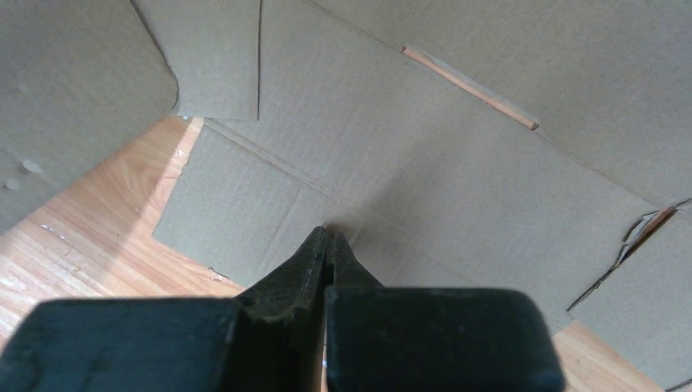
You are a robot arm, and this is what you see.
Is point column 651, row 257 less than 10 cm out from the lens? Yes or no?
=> no
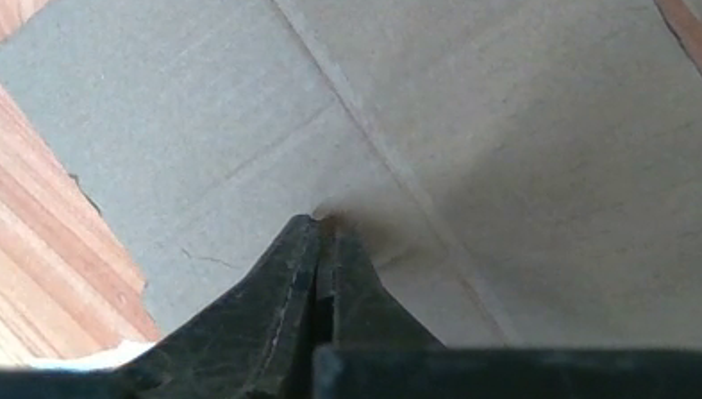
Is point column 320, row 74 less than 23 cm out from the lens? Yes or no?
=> yes
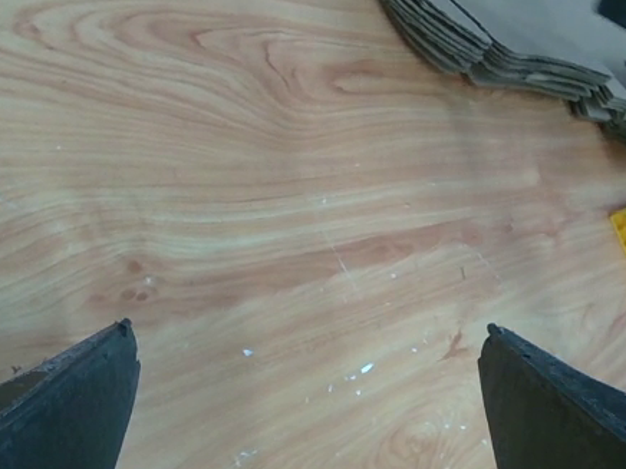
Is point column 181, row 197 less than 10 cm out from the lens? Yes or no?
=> no
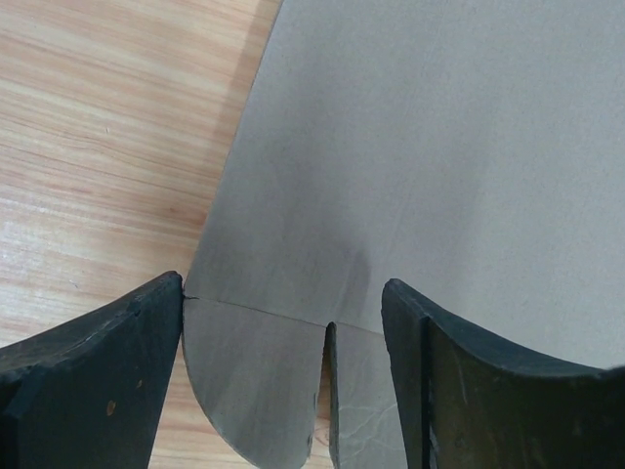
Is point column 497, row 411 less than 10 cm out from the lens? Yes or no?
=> yes
